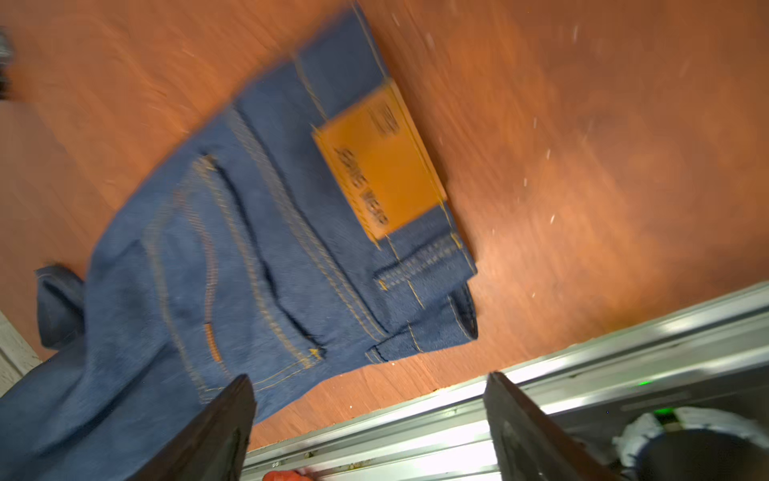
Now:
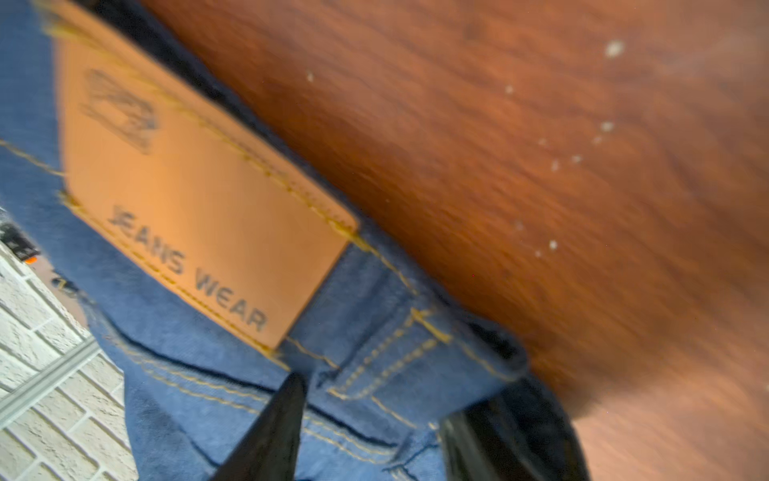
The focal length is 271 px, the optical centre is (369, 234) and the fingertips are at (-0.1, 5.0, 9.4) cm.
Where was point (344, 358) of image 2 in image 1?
[406, 255]
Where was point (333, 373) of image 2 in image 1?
[396, 262]
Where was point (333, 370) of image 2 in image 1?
[397, 260]
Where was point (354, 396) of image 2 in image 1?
[399, 280]
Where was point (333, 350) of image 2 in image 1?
[402, 250]
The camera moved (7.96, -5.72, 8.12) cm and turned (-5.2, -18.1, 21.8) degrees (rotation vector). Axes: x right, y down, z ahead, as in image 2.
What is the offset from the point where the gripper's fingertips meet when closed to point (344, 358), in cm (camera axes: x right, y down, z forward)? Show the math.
In image 1: (406, 255)
Lens distortion: small
Corrected for the turn = (406, 255) rotated by (5.2, 18.1, -21.8) degrees = (499, 197)
Parallax in y = 197 − 358 = -161 px
Pixels from centre = 197 − 234 = -37 px
Depth = (focal length × move down − pixels from centre × move ahead) ÷ parallax = (271 × (-5.72) − (-37) × 8.12) ÷ (-161) = (-1550.12 − (-300.44)) ÷ (-161) = -1249.68 ÷ (-161) = 7.8 cm
Right of the camera ≈ -0.7 cm
Down from the camera ≈ 3.3 cm
From the fingertips = (right, down, depth) − fingertips = (-0.7, 3.3, 7.8) − (-0.1, 5.0, 9.4) = (-0.6, -1.7, -1.6) cm
Is that point where the fingertips would close? no
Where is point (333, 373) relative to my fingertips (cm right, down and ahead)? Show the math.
In image 1: (396, 262)
Lens distortion: small
Corrected for the turn = (396, 262) rotated by (5.2, 18.1, -21.8) degrees = (491, 209)
Parallax in y = 209 − 373 = -164 px
Pixels from centre = 209 − 234 = -25 px
Depth = (focal length × move down − pixels from centre × move ahead) ÷ parallax = (271 × (-5.72) − (-25) × 8.12) ÷ (-164) = (-1550.12 − (-203)) ÷ (-164) = -1347.12 ÷ (-164) = 8.2 cm
Right of the camera ≈ -1.1 cm
Down from the camera ≈ 4.0 cm
From the fingertips = (right, down, depth) − fingertips = (-1.1, 4.0, 8.2) − (-0.1, 5.0, 9.4) = (-1.0, -1.0, -1.2) cm
Is that point where the fingertips would close? maybe
